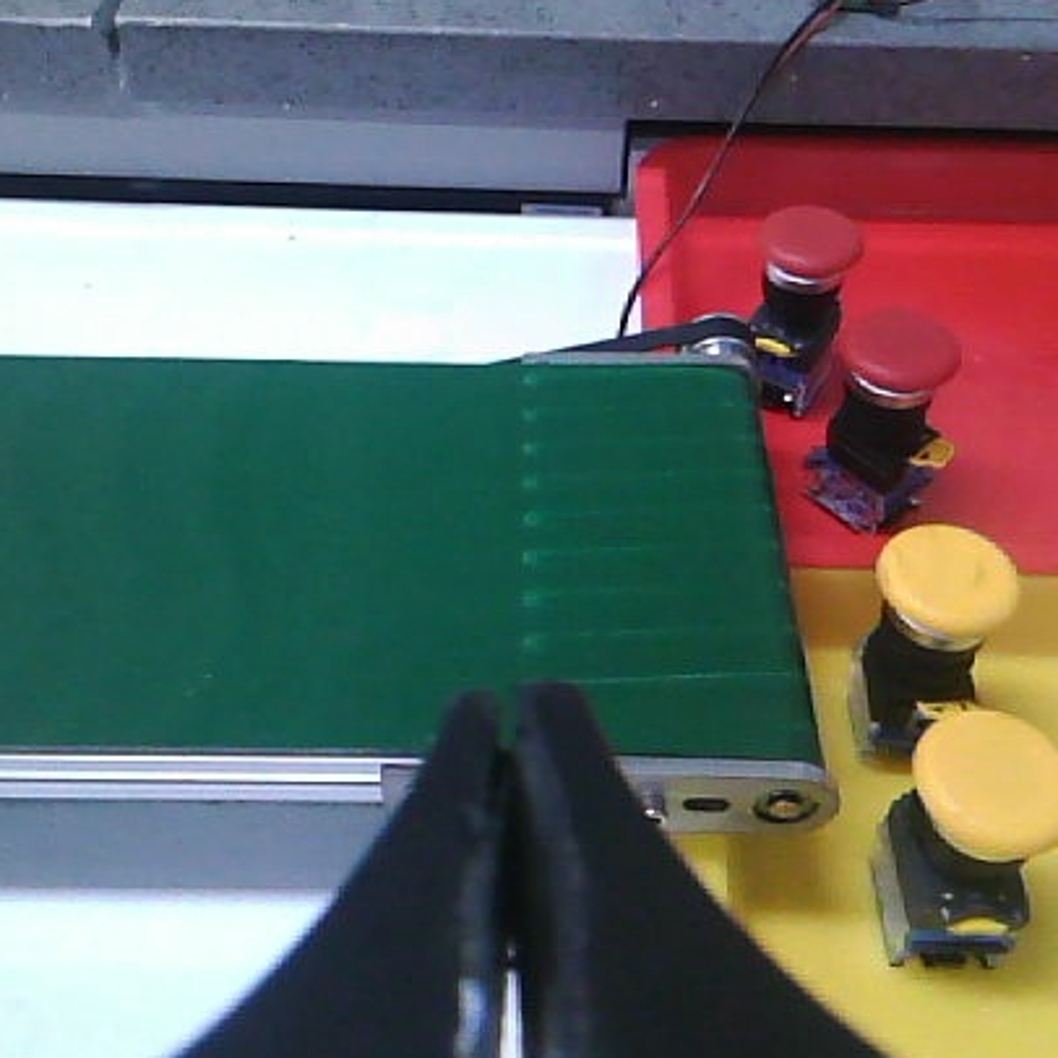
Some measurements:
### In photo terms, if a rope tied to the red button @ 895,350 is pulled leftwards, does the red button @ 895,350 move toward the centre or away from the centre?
Toward the centre

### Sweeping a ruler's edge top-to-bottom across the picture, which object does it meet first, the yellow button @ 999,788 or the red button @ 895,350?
The red button

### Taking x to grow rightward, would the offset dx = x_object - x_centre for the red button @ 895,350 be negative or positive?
Positive

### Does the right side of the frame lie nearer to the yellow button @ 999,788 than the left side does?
Yes

